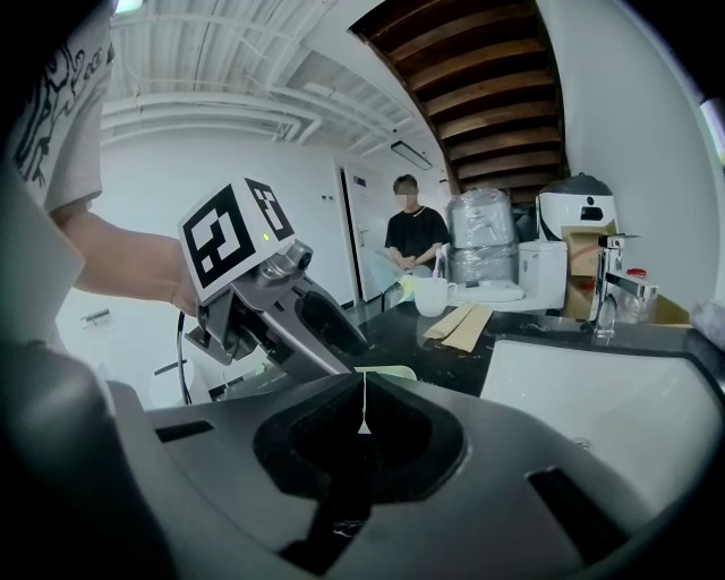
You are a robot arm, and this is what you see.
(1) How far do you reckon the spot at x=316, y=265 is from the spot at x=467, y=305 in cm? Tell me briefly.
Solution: About 195 cm.
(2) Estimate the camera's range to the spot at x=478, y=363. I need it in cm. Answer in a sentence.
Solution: The depth is 21 cm.
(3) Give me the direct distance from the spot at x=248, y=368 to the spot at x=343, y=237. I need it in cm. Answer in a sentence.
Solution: It comes to 204 cm.
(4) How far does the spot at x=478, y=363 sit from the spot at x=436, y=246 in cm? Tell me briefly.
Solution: 105 cm or so.
